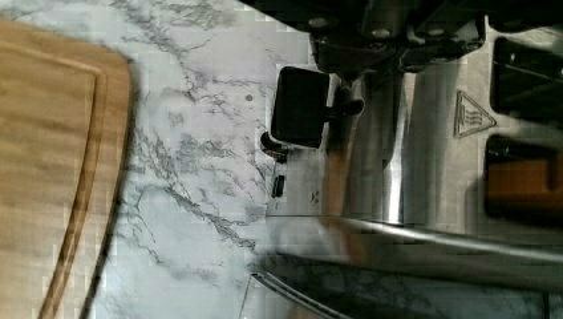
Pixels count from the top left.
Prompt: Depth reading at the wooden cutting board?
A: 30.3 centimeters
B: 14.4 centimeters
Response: A: 30.3 centimeters

